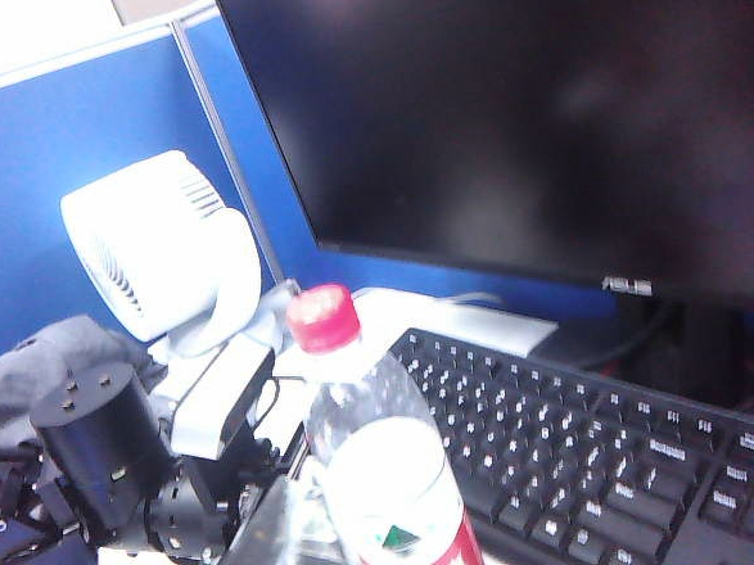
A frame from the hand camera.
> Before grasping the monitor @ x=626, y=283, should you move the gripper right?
yes
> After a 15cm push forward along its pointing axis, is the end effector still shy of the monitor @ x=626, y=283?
yes
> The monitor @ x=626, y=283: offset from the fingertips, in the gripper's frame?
17.3cm to the right / 12.0cm down / 23.8cm forward
